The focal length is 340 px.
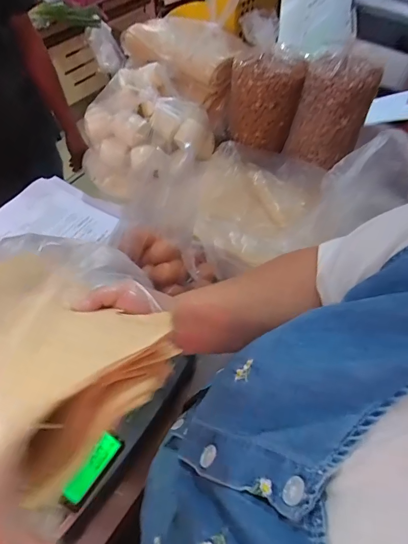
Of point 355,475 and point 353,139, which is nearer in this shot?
point 355,475

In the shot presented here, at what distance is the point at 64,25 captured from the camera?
6.597 feet

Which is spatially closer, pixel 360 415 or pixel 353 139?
pixel 360 415

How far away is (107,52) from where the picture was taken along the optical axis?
2.280 meters

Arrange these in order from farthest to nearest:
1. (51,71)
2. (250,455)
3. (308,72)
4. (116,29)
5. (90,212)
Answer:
(116,29) > (51,71) > (90,212) > (308,72) > (250,455)

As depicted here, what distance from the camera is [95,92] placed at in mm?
2396

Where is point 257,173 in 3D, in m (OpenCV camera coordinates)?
(0.118, -0.218, 0.756)

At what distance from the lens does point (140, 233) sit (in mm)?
701

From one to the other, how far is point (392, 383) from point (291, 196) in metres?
0.607

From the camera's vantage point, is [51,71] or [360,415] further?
[51,71]

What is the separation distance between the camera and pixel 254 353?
0.315 m

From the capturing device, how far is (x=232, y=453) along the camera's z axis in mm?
263

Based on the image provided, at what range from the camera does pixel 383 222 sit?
318mm

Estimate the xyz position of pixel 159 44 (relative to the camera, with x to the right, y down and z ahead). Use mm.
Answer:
(-109, -565, 847)

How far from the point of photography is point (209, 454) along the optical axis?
0.280 metres

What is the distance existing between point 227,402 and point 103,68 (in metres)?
2.621

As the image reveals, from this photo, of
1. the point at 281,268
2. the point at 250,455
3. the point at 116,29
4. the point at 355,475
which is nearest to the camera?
the point at 355,475

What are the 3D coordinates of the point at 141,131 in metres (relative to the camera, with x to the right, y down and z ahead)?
(-0.139, -0.309, 0.753)

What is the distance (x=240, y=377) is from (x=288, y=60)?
27.70 inches

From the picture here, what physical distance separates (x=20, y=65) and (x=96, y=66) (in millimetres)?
1637

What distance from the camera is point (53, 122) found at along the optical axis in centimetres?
107.4

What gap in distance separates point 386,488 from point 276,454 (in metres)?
0.078

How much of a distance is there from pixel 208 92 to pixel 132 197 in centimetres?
32.7
